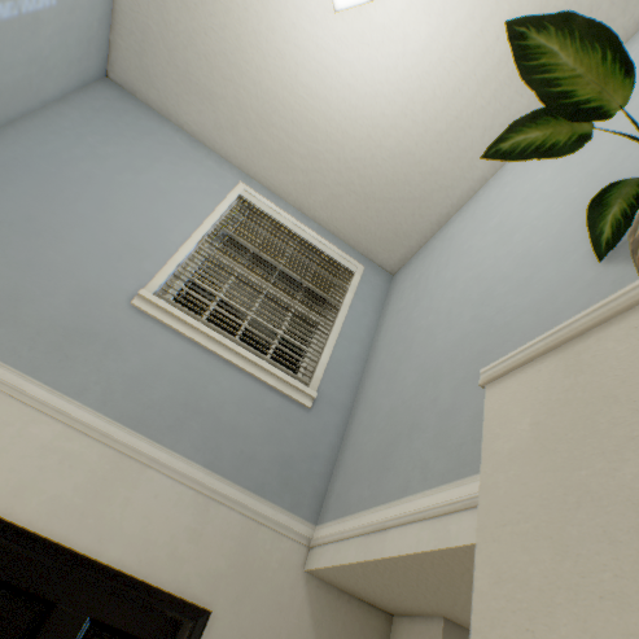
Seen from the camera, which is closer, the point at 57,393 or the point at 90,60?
the point at 57,393

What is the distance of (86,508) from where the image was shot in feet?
6.14

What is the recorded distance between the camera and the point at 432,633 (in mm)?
1962

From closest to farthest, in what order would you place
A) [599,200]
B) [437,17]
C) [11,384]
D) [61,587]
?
[599,200], [61,587], [11,384], [437,17]

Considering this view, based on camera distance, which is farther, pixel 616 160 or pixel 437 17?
pixel 437 17

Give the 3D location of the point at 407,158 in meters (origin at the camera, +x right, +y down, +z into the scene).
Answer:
(0.67, -1.20, 3.24)

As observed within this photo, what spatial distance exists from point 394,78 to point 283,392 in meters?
2.23

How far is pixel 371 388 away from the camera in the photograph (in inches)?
112

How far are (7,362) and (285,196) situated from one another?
2495mm

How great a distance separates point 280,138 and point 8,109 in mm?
1811

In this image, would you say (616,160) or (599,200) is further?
(616,160)

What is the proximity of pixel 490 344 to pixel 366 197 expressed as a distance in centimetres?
206

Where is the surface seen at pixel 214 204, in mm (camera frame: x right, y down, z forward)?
(-829, -895, 3363)

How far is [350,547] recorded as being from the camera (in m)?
1.89

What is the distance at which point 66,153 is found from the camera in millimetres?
2937

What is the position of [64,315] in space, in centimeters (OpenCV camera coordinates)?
(-142, -1, 232)

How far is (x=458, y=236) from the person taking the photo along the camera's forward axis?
10.0ft

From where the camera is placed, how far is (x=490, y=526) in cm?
70

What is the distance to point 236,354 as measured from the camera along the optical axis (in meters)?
2.69

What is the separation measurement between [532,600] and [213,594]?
184cm

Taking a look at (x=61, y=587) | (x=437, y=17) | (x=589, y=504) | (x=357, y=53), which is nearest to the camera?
(x=589, y=504)

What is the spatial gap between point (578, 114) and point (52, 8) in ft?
10.1

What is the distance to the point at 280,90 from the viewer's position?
3.20 m
